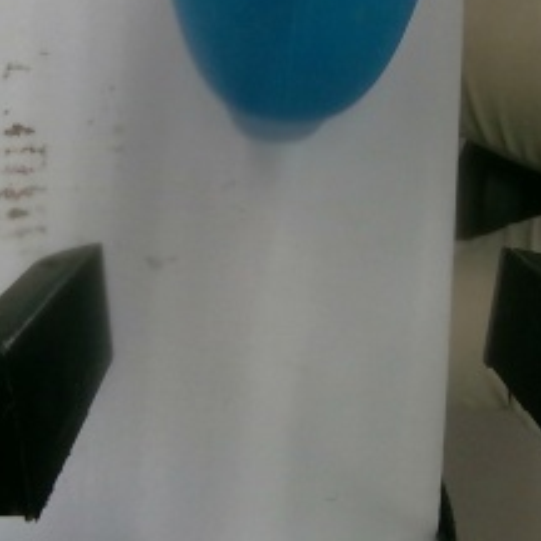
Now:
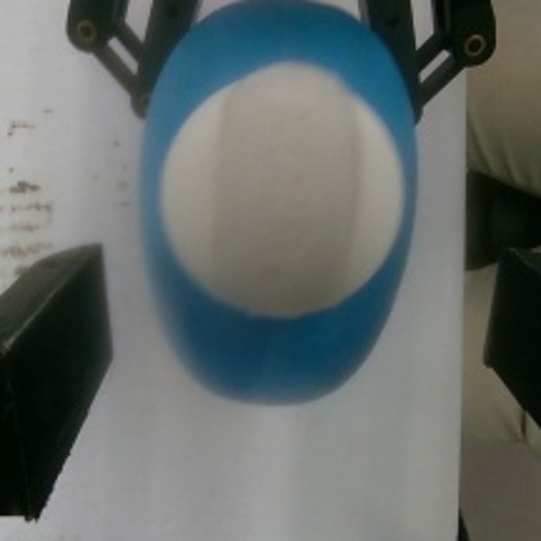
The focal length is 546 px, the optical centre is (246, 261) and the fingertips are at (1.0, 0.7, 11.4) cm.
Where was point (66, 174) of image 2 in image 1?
[61, 117]
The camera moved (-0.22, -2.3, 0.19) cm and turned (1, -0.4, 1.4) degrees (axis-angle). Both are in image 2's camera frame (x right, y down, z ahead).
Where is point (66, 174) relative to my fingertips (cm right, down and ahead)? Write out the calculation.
Match in image 1: (61, 117)
Lens distortion: small
Without the rotation = (61, 117) rotated by (-1, 0.4, -1.4) degrees = (63, 132)
Parallax in y = 132 - 174 = -42 px
Pixels from centre = 132 - 261 = -129 px
Depth = (focal length × move down - pixels from centre × move ahead) / parallax = (546 × (-2.3) - (-129) × 0.19) / (-42) = (-1255.8 - (-24.51)) / (-42) = -1231.29 / (-42) = 29.3 cm
Right of the camera = (x - centre x) × depth / focal length = (66 - 246) × 29.3 / 546 = -9.7 cm
Down from the camera = (y - centre y) × depth / focal length = (174 - 261) × 29.3 / 546 = -4.7 cm
Offset = (right, down, depth) - fingertips = (-9.7, -4.7, 29.3) - (1.0, 0.7, 11.4) = (-10.7, -5.4, 17.9) cm
Would closing now pinch that exact spot? no
